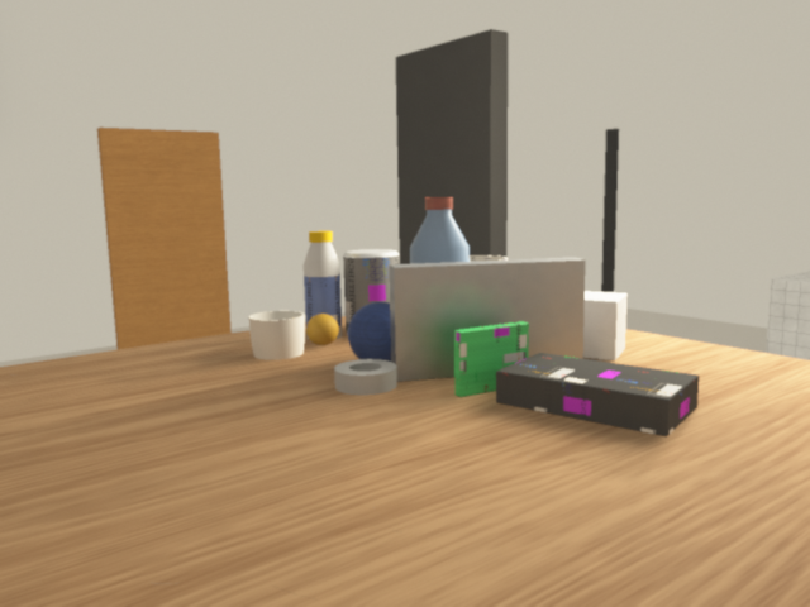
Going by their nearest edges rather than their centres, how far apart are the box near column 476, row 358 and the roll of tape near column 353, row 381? about 6 centimeters
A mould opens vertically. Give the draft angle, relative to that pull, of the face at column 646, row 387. about 90 deg
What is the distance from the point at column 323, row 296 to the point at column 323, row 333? about 6 centimeters
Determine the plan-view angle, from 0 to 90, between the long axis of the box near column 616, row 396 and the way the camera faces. about 52 deg
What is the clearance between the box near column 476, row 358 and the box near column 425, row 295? about 4 centimeters
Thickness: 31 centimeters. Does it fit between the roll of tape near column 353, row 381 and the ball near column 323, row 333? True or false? false
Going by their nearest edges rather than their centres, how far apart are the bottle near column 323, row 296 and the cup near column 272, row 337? about 5 centimeters
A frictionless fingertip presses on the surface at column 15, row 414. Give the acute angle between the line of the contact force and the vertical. about 0 deg
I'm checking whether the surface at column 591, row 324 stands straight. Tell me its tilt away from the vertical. about 0 deg
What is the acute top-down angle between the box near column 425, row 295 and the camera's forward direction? about 78 deg
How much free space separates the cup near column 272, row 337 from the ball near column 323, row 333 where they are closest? about 1 centimeter
